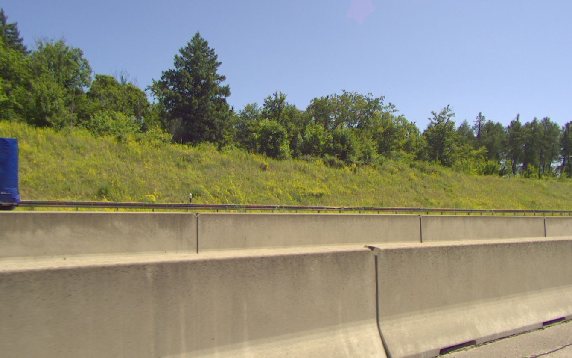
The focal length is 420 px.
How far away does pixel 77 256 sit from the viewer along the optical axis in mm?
5962

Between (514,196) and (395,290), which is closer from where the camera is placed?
(395,290)

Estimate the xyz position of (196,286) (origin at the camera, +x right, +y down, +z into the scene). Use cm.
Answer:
(-62, 71, 284)

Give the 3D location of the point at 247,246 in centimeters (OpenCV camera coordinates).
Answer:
(-72, 120, 772)

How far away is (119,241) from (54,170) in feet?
32.6

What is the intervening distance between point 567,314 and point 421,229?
5026 millimetres

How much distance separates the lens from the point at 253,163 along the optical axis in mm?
37909

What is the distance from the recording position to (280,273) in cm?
327

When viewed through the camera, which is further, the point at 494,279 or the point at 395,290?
the point at 494,279

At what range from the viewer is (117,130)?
37.6 meters

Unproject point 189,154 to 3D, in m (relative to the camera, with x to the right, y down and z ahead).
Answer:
(-8.03, -1.99, 34.49)

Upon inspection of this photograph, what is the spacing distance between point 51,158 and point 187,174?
55.8 ft

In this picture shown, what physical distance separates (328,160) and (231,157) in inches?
480

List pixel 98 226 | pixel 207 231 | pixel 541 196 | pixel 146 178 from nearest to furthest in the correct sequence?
pixel 98 226 → pixel 207 231 → pixel 146 178 → pixel 541 196

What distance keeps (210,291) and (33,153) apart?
14033 millimetres

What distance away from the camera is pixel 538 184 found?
6785 cm

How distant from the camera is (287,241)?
8.31 metres

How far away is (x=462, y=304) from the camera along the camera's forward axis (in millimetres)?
4691

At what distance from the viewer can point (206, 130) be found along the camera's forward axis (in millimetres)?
71467

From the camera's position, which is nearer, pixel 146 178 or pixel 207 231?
pixel 207 231

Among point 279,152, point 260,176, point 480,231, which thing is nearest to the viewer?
point 480,231

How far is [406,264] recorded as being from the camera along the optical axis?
414 cm

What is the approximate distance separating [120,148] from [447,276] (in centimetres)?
3005
